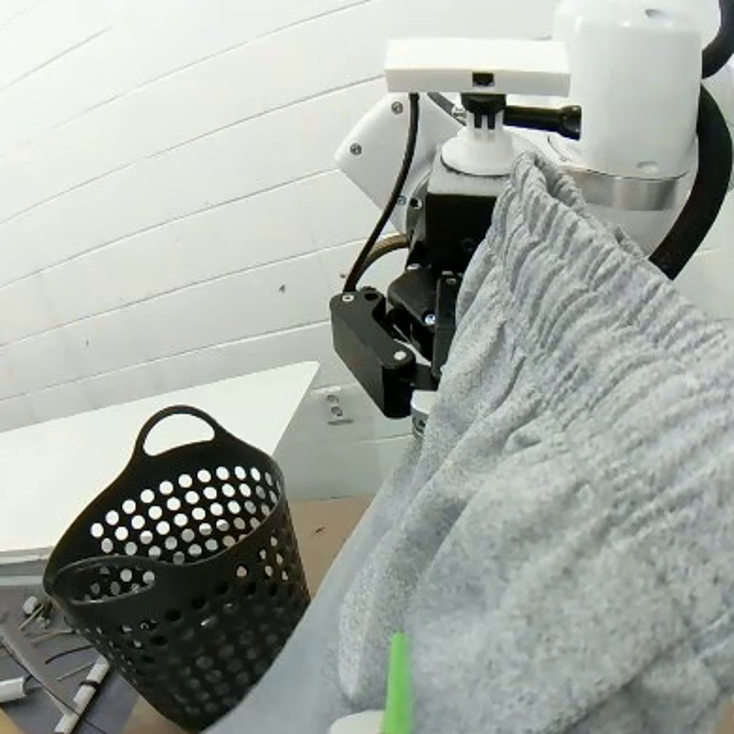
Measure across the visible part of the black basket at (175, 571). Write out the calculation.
Real size ≈ 24.3 cm
Opposite edges: (116, 668), (270, 459)
Size in the image = sqrt((270 - 116)^2 + (668 - 459)^2) = 260 px
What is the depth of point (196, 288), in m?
1.947
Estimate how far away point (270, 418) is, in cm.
126.9
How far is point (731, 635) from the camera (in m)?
0.067
